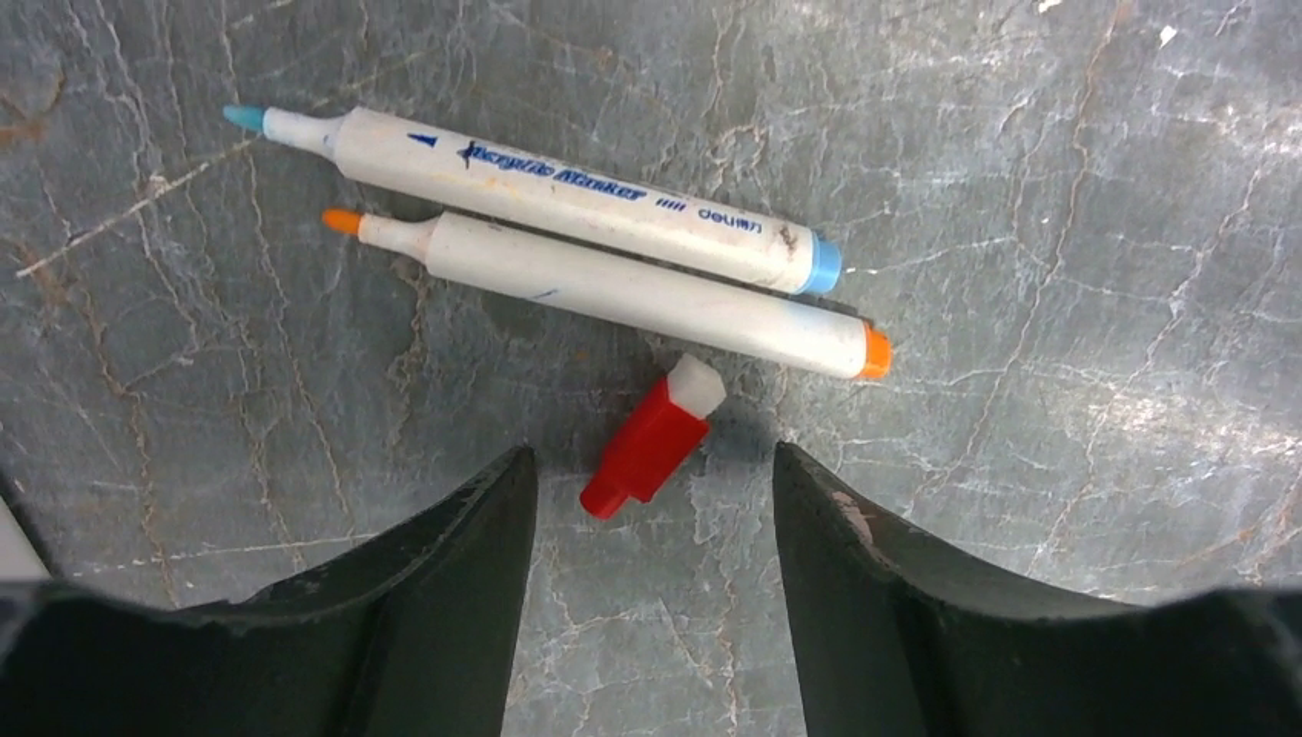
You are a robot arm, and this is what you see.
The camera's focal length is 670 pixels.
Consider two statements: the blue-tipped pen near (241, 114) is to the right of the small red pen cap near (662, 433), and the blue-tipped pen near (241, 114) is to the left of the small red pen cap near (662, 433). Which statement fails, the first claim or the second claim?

The first claim.

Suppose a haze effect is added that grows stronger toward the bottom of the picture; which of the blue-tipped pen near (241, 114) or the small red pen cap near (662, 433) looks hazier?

The small red pen cap.

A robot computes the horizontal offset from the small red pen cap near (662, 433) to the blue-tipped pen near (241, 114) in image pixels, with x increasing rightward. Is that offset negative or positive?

Negative.

